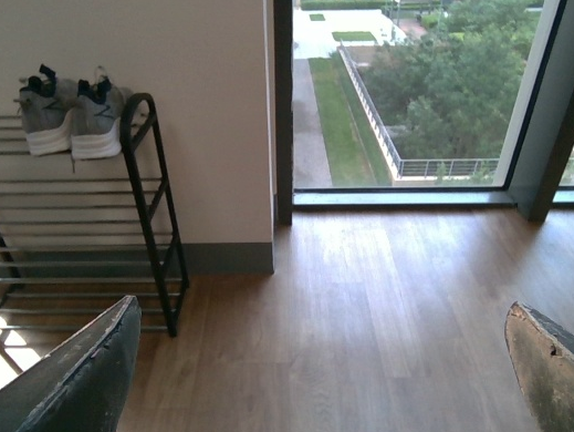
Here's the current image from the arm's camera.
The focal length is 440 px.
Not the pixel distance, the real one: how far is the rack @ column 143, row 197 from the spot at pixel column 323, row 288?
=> 564 mm
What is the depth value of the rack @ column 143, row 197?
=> 873 mm
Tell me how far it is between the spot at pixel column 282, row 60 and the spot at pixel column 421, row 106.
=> 481 mm
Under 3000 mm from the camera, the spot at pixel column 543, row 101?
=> Yep
